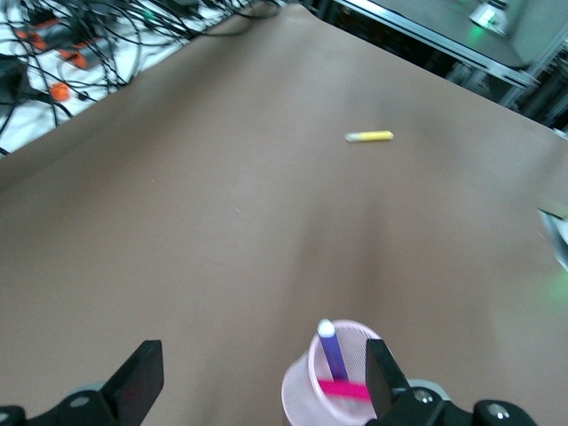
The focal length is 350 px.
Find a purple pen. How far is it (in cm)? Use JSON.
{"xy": [333, 351], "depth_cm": 32.5}
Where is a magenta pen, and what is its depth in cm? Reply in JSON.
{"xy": [342, 387], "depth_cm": 32.7}
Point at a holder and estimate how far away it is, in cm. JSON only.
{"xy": [303, 396], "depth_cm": 32.5}
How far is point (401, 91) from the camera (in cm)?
104.9
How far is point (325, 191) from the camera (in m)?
0.625
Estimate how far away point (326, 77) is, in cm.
95.1
